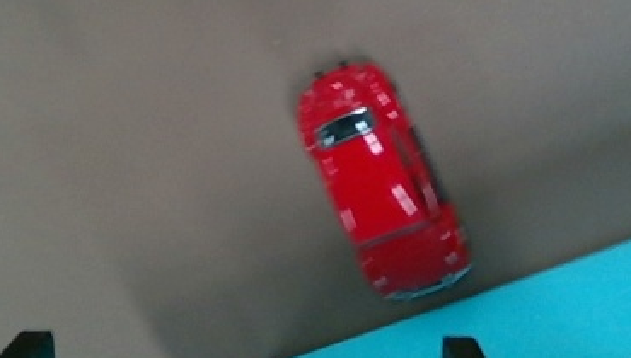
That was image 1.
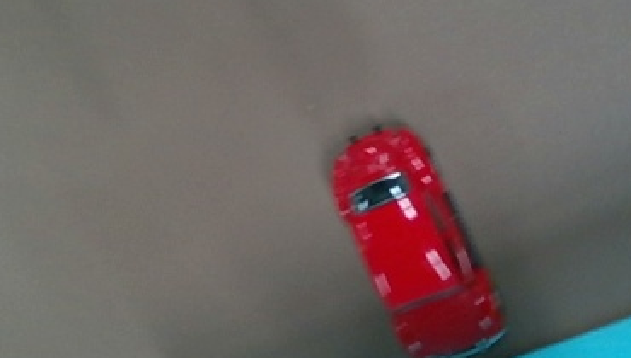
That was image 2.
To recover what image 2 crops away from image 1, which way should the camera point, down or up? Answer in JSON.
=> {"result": "down"}
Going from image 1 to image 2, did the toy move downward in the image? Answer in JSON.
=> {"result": "yes"}
